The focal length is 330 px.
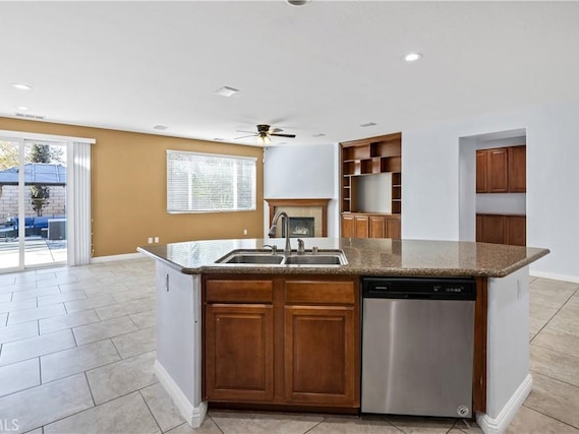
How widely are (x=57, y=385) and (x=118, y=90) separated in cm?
336

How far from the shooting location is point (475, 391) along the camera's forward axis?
5.88ft

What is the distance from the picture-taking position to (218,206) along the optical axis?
7906 mm

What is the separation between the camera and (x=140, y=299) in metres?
3.97

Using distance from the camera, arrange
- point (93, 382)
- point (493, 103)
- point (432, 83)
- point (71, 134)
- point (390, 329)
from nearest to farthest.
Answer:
1. point (390, 329)
2. point (93, 382)
3. point (432, 83)
4. point (493, 103)
5. point (71, 134)

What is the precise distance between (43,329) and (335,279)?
2.98 meters

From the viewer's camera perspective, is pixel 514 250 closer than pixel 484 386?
No

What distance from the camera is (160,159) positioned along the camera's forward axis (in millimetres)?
6882

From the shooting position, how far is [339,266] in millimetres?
1801

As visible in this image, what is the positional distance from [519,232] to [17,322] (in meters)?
8.24

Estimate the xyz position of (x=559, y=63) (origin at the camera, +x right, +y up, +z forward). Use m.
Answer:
(2.72, 1.55, 3.39)

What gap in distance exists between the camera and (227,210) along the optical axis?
26.3ft

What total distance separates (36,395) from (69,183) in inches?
186

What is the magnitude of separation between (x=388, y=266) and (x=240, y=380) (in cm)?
106

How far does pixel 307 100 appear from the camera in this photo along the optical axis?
179 inches

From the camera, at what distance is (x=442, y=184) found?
612 cm

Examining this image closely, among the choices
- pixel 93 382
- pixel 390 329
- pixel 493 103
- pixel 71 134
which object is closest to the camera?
pixel 390 329

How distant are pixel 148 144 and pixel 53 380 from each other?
5.37 m

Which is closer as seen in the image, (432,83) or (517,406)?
(517,406)

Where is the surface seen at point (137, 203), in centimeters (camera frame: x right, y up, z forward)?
(-314, 27, 662)

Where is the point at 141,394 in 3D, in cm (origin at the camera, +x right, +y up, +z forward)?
(-95, -115, 206)

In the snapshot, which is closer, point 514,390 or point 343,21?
point 514,390

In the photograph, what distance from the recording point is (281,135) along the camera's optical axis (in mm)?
5487
